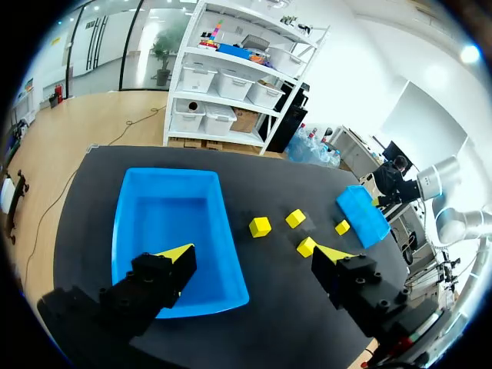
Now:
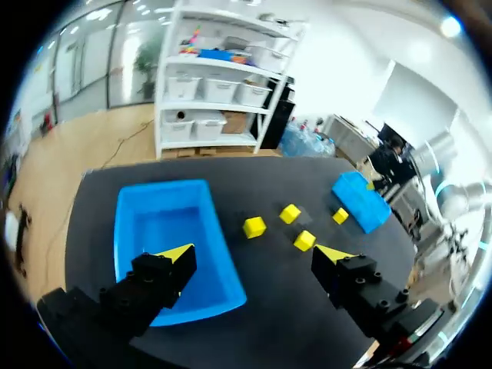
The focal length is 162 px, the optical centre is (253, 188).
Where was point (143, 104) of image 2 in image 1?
[155, 91]
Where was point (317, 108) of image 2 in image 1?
[328, 117]
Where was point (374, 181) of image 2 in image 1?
[379, 197]
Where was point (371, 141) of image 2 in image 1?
[377, 158]
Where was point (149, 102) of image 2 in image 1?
[162, 89]
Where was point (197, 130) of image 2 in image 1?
[206, 123]
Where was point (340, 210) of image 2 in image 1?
[343, 221]
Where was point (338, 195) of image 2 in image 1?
[342, 207]
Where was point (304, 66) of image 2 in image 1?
[320, 74]
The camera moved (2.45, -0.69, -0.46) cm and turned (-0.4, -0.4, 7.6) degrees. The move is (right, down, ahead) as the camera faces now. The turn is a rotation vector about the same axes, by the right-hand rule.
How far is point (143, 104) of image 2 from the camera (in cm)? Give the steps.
Same point in image 1: (155, 91)
Lens distortion: too large to triangulate
Depth ≈ 213.8 cm
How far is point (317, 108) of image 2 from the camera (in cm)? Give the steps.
Same point in image 1: (328, 117)
Lens distortion: too large to triangulate
Depth ≈ 240.7 cm
